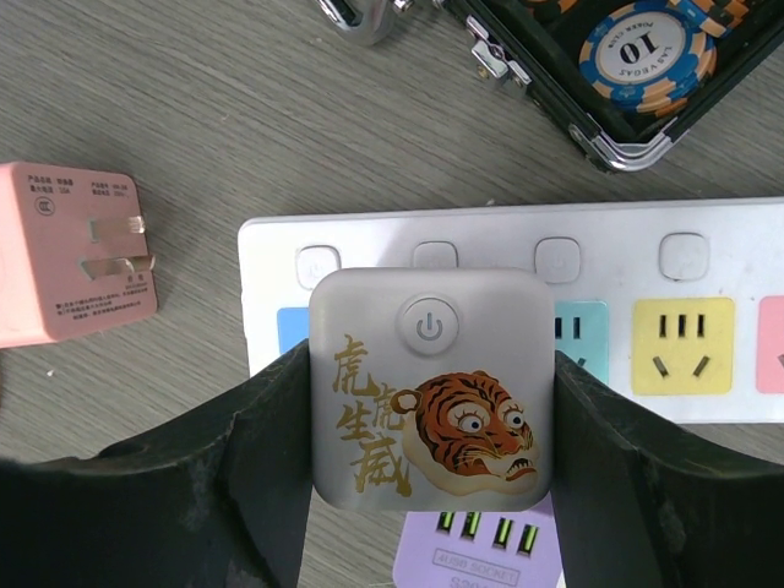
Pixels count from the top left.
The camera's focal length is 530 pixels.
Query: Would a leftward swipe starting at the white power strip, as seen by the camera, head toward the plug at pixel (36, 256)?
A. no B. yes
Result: B
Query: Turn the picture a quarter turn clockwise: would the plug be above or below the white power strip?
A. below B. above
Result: B
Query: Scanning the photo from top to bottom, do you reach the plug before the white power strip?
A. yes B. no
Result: A
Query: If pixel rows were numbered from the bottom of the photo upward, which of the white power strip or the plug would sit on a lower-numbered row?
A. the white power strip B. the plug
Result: A
